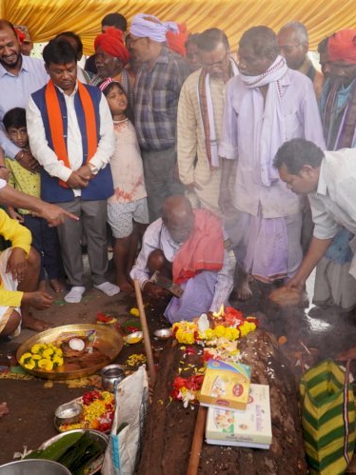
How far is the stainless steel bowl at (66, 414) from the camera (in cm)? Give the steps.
Edges: (54, 412), (82, 412)
Actual size: about 20.0 cm
Size in pixels = 82 - 54 = 28 px
Focal length: about 510 px
Depth = focal length * actual size / size in pixels = 510 * 20.0 / 28 = 364.3 cm
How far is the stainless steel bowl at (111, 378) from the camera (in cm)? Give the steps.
Edges: (113, 364), (113, 393)
Actual size: about 22.6 cm
Size in pixels = 393 - 364 = 29 px
Depth = focal length * actual size / size in pixels = 510 * 22.6 / 29 = 397.4 cm
